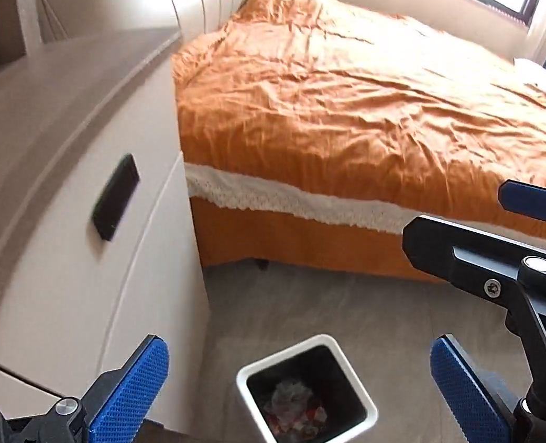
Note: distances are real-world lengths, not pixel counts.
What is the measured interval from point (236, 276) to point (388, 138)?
0.61 m

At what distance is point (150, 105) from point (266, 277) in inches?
30.66

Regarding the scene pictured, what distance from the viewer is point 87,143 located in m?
0.17

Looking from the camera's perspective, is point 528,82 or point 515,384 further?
point 528,82

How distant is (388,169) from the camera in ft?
2.03

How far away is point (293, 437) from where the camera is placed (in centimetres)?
65.2

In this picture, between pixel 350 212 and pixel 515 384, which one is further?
pixel 515 384

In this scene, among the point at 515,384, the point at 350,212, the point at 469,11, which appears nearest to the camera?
the point at 350,212

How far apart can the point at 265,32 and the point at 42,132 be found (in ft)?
3.59

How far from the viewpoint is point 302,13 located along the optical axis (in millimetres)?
1201

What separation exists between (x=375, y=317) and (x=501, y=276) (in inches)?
37.41

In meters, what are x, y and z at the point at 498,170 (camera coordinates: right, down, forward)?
(0.552, -0.141, 0.650)

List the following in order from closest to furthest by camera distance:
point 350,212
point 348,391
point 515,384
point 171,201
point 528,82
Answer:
point 171,201 → point 348,391 → point 350,212 → point 515,384 → point 528,82

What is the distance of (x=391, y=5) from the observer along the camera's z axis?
1780 millimetres

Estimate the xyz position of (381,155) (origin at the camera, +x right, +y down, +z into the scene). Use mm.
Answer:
(220, -139, 627)

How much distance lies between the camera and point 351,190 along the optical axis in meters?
0.64

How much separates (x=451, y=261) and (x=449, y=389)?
44 mm

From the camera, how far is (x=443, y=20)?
5.784ft

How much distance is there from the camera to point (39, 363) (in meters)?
0.14

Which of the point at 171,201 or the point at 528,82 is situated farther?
the point at 528,82

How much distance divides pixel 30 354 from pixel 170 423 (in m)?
0.40

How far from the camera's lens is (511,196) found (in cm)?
14.5

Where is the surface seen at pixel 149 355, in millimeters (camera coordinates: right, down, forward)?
(-41, 43, 93)
